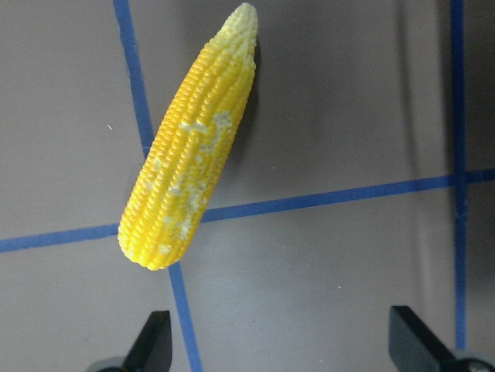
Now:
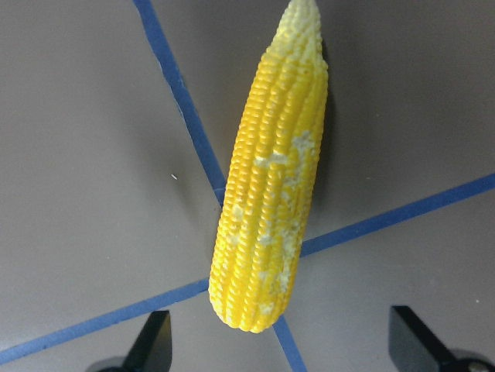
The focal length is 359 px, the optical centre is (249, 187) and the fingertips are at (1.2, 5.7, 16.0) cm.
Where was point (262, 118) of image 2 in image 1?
[193, 92]
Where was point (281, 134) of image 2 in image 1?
[205, 108]
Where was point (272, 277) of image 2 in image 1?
[175, 223]
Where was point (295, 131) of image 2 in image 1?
[217, 109]
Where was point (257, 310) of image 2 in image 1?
[156, 248]
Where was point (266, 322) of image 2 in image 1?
[162, 262]
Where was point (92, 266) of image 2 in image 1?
[16, 191]
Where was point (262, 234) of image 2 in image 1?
[173, 186]
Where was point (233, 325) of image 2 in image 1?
[134, 259]
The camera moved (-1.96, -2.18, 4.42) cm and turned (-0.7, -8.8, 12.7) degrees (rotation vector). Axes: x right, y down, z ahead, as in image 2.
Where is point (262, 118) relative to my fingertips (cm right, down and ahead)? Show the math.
In image 1: (193, 92)
Lens distortion: small
Without the rotation = (193, 92) rotated by (0.7, 8.8, -12.7) degrees = (228, 97)
Shift in x = 228 − 262 = -34 px
Pixels from centre = 228 − 249 = -21 px
Depth = (focal length × move right − pixels from centre × move ahead) ÷ shift = (359 × (-1.96) − (-21) × 4.42) ÷ (-34) = (-703.64 − (-92.82)) ÷ (-34) = -610.82 ÷ (-34) = 18.0 cm
Right of the camera = (x − centre x) × depth ÷ focal length = (262 − 249) × 18.0 ÷ 359 = 0.7 cm
Down from the camera = (y − centre y) × depth ÷ focal length = (118 − 187) × 18.0 ÷ 359 = -3.5 cm
From the fingertips = (right, down, depth) − fingertips = (0.7, -3.5, 18.0) − (1.2, 5.7, 16.0) = (-0.5, -9.2, 2.0) cm
Between the fingers? no
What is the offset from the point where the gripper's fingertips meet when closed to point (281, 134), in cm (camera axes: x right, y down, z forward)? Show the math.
In image 1: (205, 108)
Lens distortion: small
Without the rotation = (205, 108) rotated by (0.7, 8.8, -12.7) degrees = (243, 110)
Shift in x = 243 − 281 = -38 px
Pixels from centre = 243 − 249 = -6 px
Depth = (focal length × move right − pixels from centre × move ahead) ÷ shift = (359 × (-1.96) − (-6) × 4.42) ÷ (-38) = (-703.64 − (-26.52)) ÷ (-38) = -677.12 ÷ (-38) = 17.8 cm
Right of the camera = (x − centre x) × depth ÷ focal length = (281 − 249) × 17.8 ÷ 359 = 1.6 cm
Down from the camera = (y − centre y) × depth ÷ focal length = (134 − 187) × 17.8 ÷ 359 = -2.6 cm
From the fingertips = (right, down, depth) − fingertips = (1.6, -2.6, 17.8) − (1.2, 5.7, 16.0) = (0.4, -8.3, 1.8) cm
Between the fingers? no
